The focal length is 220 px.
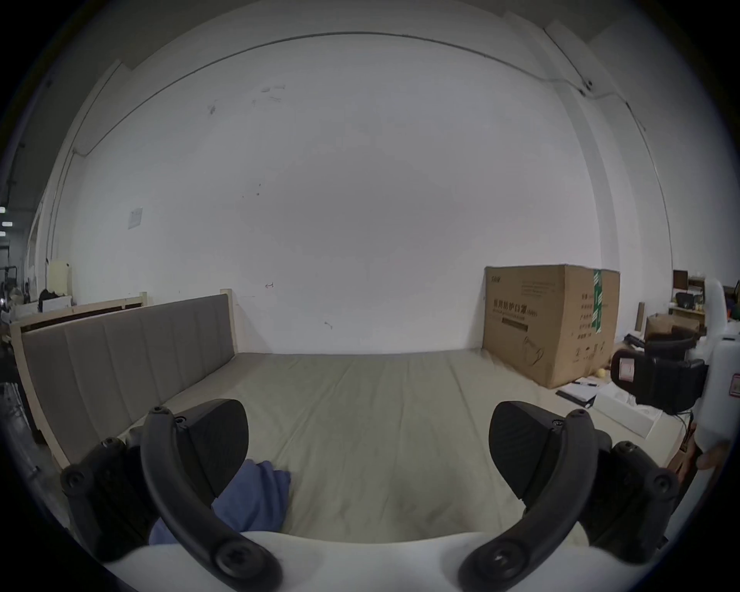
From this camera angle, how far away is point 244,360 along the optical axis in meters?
1.014

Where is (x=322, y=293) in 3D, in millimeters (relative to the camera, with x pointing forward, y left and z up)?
(1158, 257, 19)

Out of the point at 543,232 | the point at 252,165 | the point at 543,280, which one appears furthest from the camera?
the point at 543,232

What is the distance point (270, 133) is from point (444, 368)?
1.680 meters

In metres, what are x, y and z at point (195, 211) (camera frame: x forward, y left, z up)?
(1.056, 1.136, 0.560)

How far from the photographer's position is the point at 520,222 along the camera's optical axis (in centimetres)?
116.4

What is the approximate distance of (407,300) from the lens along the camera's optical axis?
1185 mm

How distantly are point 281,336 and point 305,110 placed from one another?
1.439 m

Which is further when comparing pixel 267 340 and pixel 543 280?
pixel 267 340

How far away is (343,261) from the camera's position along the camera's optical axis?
114.8 centimetres

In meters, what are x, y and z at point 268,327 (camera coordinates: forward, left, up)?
(1.160, 0.582, -0.177)

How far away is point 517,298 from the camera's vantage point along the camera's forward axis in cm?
90.0

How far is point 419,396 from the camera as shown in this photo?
71.7 centimetres

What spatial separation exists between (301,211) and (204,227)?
2.179 feet

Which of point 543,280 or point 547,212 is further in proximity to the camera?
point 547,212

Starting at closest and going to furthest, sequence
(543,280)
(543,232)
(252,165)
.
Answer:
(543,280)
(252,165)
(543,232)

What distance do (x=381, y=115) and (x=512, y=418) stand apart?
1554 mm

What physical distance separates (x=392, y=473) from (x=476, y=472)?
0.188 m

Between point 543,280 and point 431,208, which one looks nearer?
point 543,280

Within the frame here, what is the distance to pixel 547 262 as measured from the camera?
120.2 cm

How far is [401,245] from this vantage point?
115.5 cm

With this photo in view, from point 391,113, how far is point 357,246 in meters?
0.922

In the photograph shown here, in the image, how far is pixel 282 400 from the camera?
2.221 ft
